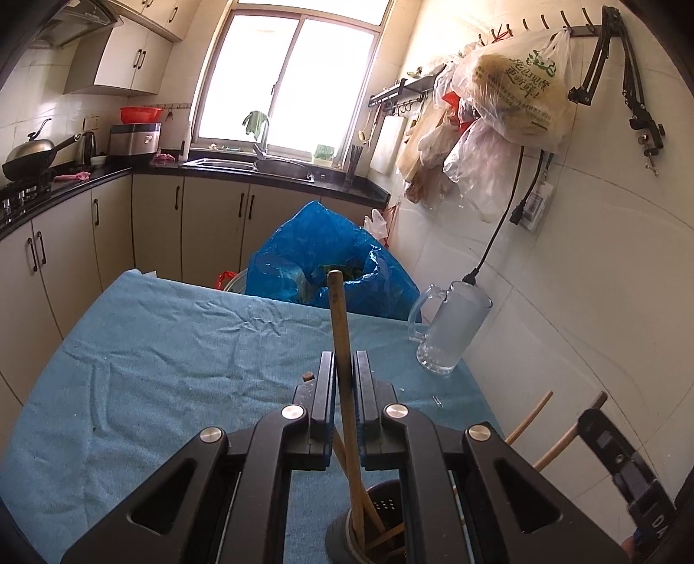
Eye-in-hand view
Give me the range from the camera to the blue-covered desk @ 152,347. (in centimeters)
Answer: about 30.2 cm
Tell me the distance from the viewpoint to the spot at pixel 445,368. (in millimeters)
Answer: about 436 mm
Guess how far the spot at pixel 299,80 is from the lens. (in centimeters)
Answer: about 141.8 cm
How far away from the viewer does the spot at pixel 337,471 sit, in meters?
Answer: about 0.247 m
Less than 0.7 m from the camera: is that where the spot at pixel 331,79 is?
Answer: no
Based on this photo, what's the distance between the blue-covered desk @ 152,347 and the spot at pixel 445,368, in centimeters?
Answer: about 47.6 cm
